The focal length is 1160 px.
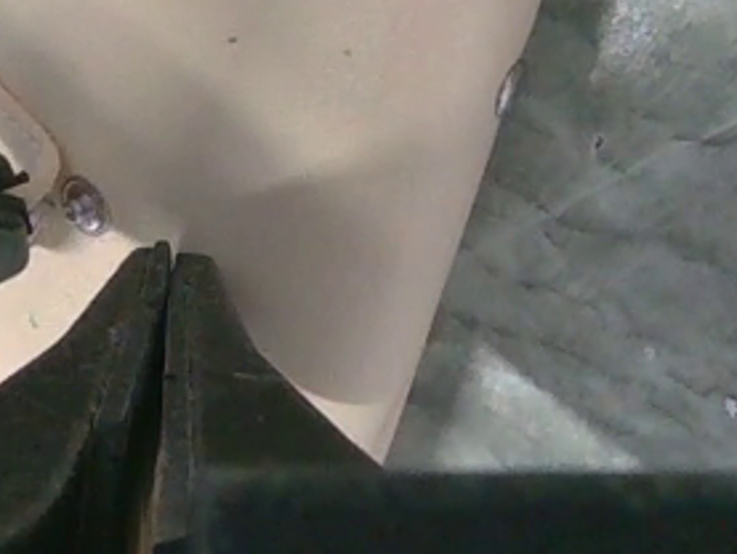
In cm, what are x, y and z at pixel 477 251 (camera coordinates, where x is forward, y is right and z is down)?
(15.1, 1.3, -0.4)

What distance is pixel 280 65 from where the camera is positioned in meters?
0.132

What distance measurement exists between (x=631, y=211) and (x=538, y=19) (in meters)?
0.024

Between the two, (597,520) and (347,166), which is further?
(347,166)

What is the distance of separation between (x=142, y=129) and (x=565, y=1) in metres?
0.055

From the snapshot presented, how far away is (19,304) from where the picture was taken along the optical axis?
0.173m

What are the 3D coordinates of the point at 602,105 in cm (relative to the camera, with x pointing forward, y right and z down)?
(13.4, 2.6, -2.0)

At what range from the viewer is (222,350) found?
107 millimetres

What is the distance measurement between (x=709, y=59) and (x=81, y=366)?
72mm

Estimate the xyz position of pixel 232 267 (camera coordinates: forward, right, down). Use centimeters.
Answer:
(14.9, -1.8, -0.1)

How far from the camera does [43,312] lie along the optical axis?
17.1 centimetres

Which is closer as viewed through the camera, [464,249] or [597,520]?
[597,520]

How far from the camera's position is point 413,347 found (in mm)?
148

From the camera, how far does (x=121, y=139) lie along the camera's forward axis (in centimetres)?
14.9

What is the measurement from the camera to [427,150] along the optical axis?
5.12 inches

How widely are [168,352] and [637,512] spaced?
7.7 cm

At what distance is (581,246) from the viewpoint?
14.2 cm

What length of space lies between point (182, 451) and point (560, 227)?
7.2 centimetres

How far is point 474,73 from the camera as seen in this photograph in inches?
4.92
